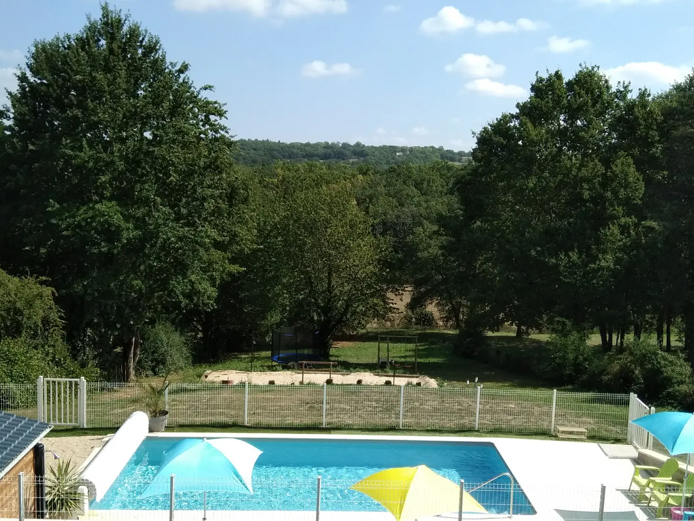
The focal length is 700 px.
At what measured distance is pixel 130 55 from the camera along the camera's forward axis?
89.4 feet

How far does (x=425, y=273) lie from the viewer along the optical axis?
4499 centimetres

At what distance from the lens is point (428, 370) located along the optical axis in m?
31.8

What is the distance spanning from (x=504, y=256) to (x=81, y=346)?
18683 mm

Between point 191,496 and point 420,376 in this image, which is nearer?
point 191,496

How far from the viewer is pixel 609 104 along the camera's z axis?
107 feet

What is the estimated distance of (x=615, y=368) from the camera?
77.4ft

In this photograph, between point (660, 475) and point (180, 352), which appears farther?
point (180, 352)

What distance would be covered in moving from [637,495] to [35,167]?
903 inches

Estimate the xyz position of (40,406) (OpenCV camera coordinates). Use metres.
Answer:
(-7.80, 3.72, 18.13)

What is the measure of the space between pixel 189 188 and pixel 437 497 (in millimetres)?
19113

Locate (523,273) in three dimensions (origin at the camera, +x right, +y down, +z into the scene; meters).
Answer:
(8.18, 0.59, 32.29)

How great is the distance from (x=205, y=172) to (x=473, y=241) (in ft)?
44.9

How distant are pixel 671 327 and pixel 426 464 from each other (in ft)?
102

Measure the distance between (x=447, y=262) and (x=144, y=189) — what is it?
64.7 feet

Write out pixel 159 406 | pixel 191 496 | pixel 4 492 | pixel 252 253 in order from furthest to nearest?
pixel 252 253
pixel 159 406
pixel 191 496
pixel 4 492

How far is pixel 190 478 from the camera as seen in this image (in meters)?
11.6

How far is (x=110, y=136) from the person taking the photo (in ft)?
84.9

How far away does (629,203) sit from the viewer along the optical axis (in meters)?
30.9

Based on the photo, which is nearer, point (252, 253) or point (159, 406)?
point (159, 406)

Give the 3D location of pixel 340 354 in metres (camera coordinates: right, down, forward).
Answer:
(-0.36, 5.31, 39.81)

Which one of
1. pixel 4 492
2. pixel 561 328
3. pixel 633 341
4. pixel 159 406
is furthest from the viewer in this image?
pixel 561 328

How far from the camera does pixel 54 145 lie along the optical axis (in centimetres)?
2695
